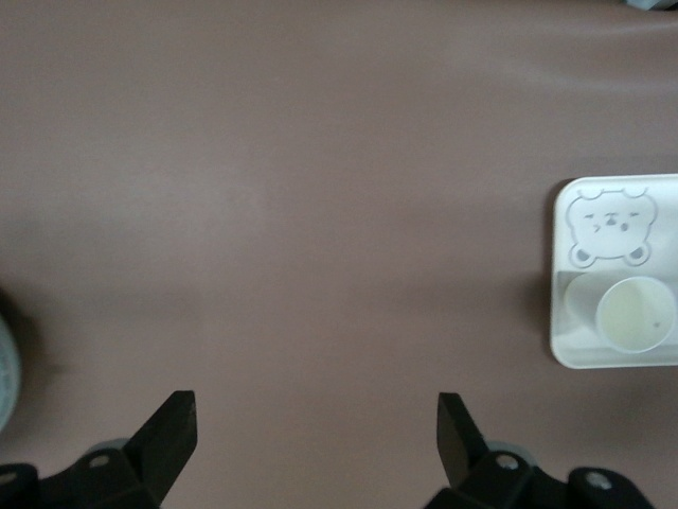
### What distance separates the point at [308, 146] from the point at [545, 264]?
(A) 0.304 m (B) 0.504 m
(A)

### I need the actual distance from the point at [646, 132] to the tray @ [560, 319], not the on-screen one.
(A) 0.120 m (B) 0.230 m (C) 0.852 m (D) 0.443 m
(B)

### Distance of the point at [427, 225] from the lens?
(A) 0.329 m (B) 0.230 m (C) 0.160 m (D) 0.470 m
(D)

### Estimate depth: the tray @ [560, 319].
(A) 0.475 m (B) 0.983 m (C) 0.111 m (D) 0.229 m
(A)

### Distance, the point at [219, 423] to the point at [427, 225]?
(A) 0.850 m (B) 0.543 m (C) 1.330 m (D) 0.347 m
(D)

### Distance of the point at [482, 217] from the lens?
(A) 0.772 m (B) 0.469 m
(B)

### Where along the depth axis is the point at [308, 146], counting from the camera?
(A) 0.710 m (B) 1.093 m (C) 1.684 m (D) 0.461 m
(D)

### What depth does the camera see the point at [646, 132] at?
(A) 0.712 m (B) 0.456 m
(B)

